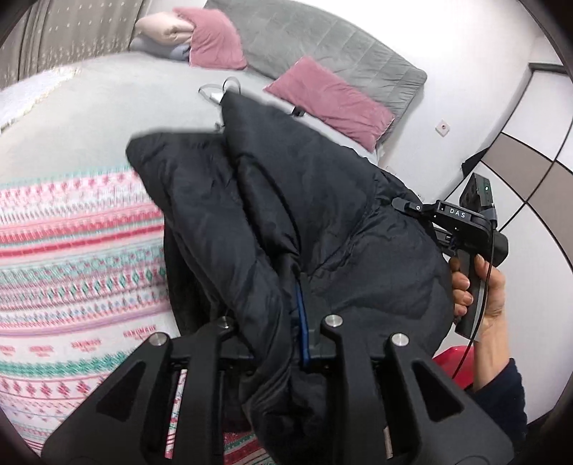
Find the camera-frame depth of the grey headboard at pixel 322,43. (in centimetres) 106.8 cm
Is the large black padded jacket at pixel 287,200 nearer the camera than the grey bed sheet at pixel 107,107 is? Yes
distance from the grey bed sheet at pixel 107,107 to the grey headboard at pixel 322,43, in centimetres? 135.0 cm
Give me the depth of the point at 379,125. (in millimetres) 1092 mm
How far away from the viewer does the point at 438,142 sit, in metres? 1.160 m
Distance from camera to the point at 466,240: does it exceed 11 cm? Yes
